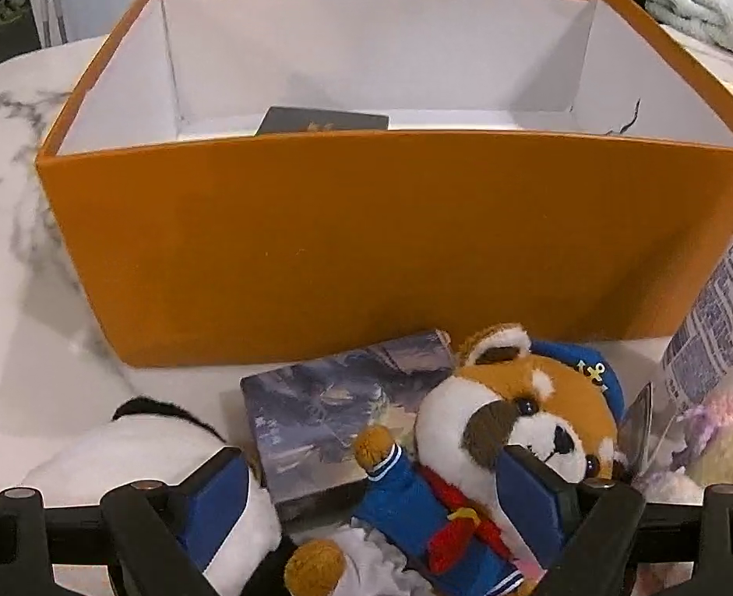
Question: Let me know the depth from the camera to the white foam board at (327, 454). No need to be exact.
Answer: white foam board not visible

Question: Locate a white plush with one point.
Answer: (126, 459)

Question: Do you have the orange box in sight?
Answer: yes

